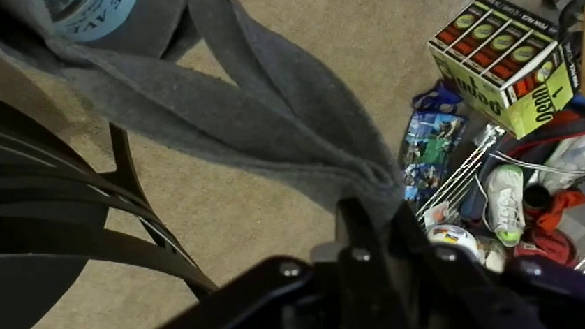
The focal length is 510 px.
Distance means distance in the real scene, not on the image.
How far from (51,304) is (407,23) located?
116.5 centimetres

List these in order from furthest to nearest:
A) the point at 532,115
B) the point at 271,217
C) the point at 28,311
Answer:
the point at 271,217 > the point at 532,115 > the point at 28,311

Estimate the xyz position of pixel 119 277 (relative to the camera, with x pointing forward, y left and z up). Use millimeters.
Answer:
(1596, 549, -358)

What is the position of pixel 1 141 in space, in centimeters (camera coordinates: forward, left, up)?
(48.3, 27.6, 2.2)

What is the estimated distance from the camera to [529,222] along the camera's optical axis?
1.65 m

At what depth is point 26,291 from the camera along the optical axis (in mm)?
842

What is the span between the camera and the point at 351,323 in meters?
0.09

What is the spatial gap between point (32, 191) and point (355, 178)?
0.35m

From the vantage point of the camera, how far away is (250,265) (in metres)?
1.82

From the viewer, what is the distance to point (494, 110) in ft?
4.84

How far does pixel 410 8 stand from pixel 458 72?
9.18 inches

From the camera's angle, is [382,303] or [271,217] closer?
[382,303]

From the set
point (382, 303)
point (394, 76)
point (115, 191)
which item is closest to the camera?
point (382, 303)

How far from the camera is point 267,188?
5.364ft

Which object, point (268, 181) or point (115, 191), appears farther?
point (268, 181)

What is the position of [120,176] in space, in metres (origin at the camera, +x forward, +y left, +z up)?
(0.902, 0.305, -0.021)

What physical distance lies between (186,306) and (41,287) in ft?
3.29

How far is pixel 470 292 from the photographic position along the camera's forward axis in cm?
10.4

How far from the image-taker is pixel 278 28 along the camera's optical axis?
1.32 m

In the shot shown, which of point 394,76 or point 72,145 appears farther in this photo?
point 394,76

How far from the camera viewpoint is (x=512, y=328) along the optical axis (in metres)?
0.09

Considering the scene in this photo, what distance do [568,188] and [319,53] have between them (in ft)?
3.00

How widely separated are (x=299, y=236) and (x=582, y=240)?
2.989 ft
